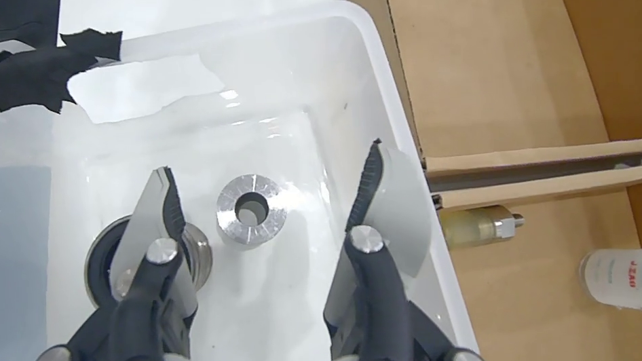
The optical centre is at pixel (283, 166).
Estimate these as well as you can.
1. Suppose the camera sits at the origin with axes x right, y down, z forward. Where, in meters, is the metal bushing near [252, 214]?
(-0.013, 0.026, 0.185)
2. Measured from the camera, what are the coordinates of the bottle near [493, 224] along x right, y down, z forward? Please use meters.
(0.143, 0.036, 0.205)
